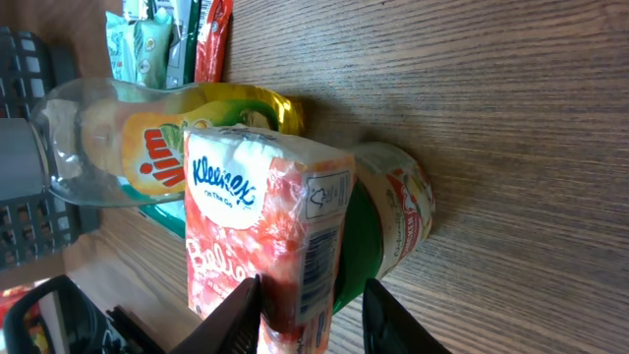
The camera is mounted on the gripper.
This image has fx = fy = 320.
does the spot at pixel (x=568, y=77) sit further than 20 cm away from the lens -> Nope
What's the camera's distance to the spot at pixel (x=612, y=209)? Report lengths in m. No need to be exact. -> 0.12 m
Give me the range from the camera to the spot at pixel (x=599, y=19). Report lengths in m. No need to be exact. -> 0.11 m
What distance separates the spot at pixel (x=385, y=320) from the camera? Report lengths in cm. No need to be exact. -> 7 cm
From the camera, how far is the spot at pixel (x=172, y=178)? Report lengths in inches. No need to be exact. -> 6 in
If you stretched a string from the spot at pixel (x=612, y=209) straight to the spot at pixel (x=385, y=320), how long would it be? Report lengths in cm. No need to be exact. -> 11 cm
